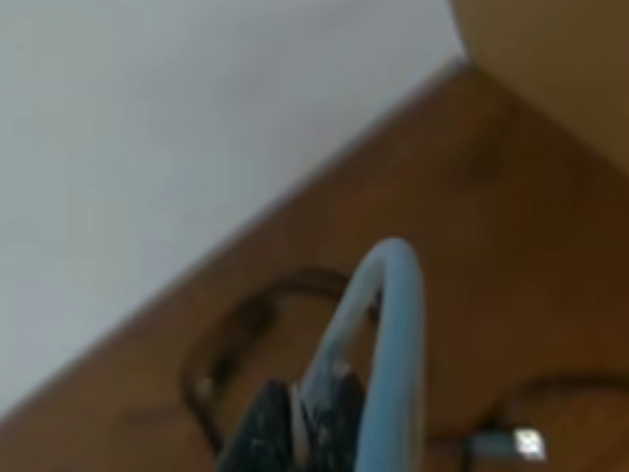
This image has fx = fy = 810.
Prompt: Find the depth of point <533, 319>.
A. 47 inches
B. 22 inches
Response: B

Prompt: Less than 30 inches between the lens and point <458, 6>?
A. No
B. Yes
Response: B

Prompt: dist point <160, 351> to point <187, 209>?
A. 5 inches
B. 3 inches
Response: A

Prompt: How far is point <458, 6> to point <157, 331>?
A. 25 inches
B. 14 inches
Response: B

